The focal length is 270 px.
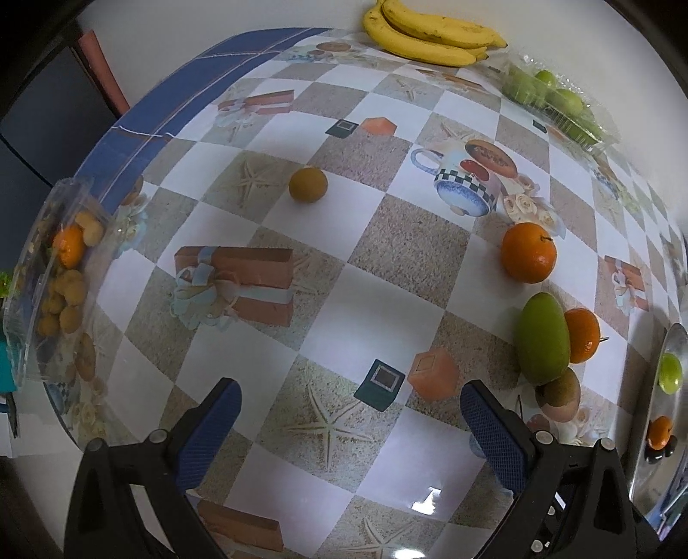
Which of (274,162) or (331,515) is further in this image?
(274,162)

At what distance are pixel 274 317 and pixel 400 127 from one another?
7.49 inches

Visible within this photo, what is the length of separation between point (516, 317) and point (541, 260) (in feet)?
0.14

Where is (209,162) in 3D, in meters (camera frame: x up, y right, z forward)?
(0.125, -0.124, 0.188)

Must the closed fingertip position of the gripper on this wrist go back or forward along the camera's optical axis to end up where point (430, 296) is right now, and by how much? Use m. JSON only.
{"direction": "forward", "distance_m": 0.023}

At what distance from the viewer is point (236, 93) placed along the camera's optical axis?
0.22m

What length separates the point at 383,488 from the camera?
124 millimetres

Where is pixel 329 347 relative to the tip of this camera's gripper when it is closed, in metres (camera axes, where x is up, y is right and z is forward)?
(0.010, -0.011, 0.016)

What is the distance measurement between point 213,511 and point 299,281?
165 mm

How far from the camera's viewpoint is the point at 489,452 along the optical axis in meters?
0.07

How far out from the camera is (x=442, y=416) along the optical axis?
0.13 m

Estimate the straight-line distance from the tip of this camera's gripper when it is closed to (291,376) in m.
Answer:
0.04

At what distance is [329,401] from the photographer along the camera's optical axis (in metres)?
0.14

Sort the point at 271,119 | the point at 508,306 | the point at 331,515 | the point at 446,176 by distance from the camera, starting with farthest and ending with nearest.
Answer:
1. the point at 271,119
2. the point at 446,176
3. the point at 508,306
4. the point at 331,515

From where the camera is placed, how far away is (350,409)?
0.14 m

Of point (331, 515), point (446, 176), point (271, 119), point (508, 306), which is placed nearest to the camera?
point (331, 515)

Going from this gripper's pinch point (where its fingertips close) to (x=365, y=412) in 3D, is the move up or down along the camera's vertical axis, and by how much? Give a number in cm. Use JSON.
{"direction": "down", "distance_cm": 2.5}

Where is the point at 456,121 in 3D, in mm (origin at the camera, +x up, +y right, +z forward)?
(174, 103, 195)

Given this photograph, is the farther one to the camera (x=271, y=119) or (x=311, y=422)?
(x=271, y=119)

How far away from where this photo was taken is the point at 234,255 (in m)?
0.16

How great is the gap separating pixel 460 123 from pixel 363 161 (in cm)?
11.7

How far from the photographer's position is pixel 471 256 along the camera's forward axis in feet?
0.53

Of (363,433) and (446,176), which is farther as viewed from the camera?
(446,176)

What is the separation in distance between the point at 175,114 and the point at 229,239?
250mm

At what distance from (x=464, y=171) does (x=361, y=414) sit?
192 mm

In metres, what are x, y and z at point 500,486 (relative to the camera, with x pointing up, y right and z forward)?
(-0.120, 0.099, 0.120)

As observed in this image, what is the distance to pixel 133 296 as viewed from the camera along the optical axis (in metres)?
0.16
